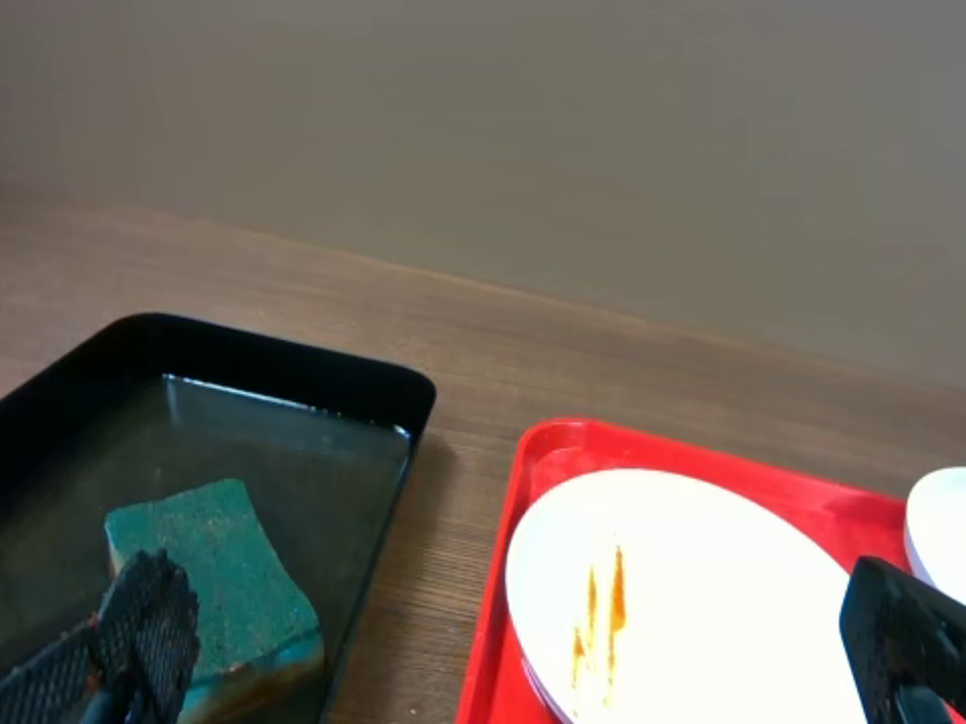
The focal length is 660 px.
### how far left or right do the fingers have to go to be in line with the black tray located at (184, 403)
Left by 19.2 centimetres.

### What's the forward offset of the black tray located at (184, 403) from the fingertips along the tool axis?
25.4 centimetres.

### State the distance between the gripper fingertips and the green sponge located at (260, 624).
17.6 centimetres.

